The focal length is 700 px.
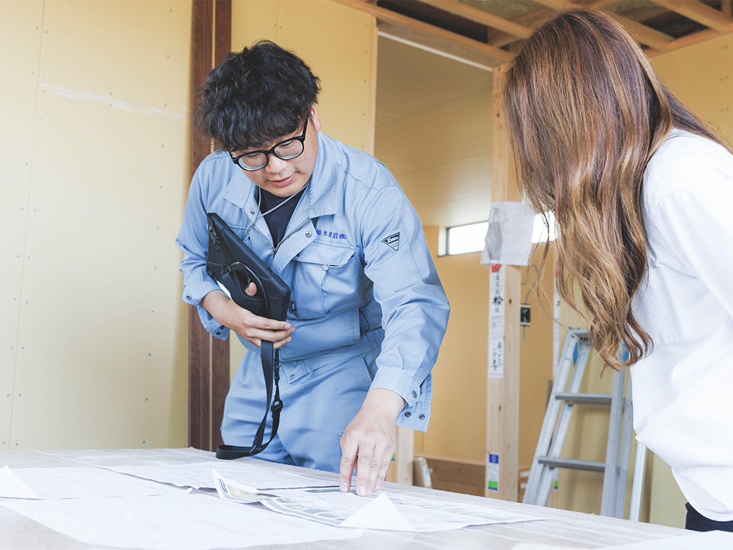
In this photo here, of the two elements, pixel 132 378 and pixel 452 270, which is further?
pixel 452 270

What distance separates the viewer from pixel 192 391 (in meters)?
2.79

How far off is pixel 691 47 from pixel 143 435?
3.41m

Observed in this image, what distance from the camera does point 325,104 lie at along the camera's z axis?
3300mm

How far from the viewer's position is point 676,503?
286 cm

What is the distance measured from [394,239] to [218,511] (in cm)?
76

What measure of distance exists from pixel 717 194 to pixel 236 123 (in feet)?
2.92

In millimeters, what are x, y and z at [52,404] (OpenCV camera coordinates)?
(-1138, 469, 2536)

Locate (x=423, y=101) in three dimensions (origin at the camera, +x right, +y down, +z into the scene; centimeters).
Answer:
(40, -121, 492)

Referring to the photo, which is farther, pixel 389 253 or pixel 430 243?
pixel 430 243

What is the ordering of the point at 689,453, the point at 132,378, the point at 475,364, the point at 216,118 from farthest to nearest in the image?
1. the point at 475,364
2. the point at 132,378
3. the point at 216,118
4. the point at 689,453

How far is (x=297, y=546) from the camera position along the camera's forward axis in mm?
684

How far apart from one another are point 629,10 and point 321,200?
291 centimetres

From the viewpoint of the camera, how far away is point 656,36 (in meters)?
3.84

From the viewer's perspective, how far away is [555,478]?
133 inches

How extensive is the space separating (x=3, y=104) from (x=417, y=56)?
2.45 meters

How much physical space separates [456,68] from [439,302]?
3265mm

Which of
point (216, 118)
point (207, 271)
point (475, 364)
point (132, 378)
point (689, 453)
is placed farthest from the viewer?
point (475, 364)

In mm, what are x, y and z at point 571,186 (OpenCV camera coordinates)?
(296, -128, 1023)

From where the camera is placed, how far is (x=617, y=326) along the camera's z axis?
1.04 m

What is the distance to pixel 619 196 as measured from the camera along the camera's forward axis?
3.26 ft

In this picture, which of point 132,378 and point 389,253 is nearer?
point 389,253

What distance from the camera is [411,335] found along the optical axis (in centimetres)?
133
